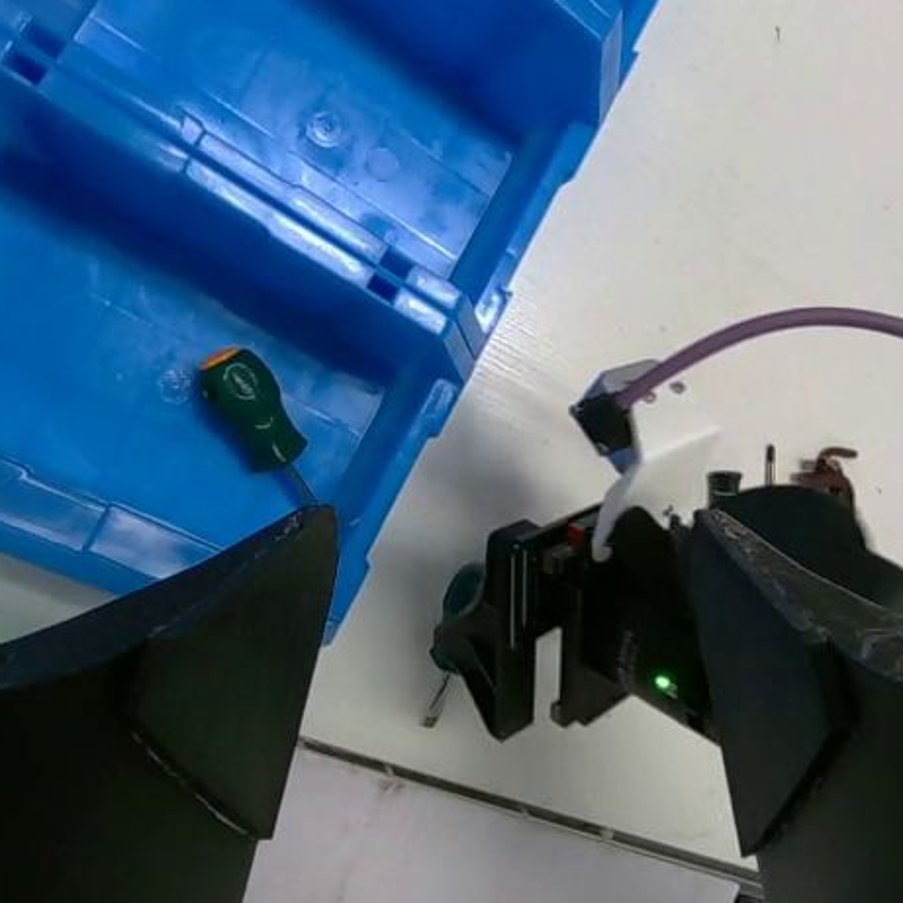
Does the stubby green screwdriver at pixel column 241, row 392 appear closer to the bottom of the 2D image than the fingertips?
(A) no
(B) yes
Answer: A
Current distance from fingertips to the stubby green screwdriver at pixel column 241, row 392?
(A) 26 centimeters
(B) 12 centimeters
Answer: A
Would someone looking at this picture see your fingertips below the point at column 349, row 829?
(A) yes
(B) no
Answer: B
